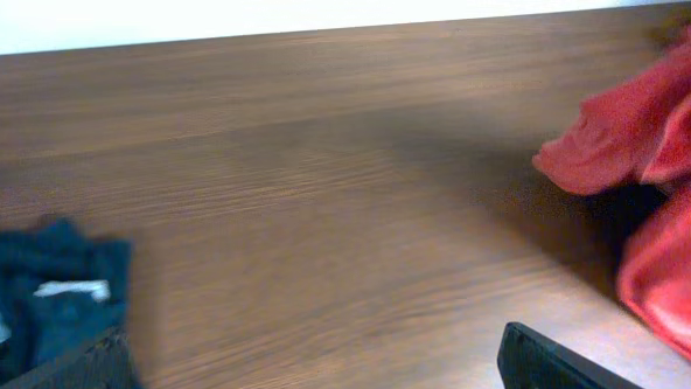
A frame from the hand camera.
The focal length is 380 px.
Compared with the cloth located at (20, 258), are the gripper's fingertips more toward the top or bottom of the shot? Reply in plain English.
The gripper's fingertips are nearer the bottom of the shot than the cloth located at (20, 258).
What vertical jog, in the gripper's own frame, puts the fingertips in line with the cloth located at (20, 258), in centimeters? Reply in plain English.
The gripper's vertical error to the cloth located at (20, 258), expressed in its own frame, is 12 centimeters down.
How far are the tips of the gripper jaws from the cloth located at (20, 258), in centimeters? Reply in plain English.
The cloth located at (20, 258) lies roughly 37 centimeters from the fingertips.
